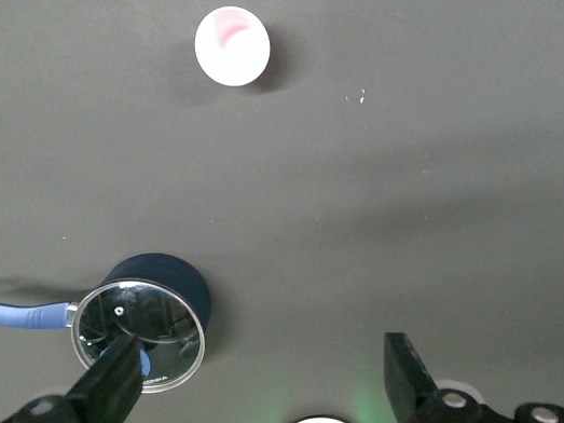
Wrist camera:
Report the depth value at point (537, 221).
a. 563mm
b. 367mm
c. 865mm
a.
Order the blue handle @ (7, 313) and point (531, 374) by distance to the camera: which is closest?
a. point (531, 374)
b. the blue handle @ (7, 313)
b.
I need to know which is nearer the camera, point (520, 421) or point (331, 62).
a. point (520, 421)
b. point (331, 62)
a.
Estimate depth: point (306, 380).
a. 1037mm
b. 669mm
b.
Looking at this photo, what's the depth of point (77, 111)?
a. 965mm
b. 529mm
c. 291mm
b.
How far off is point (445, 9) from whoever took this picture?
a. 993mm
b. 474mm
b.
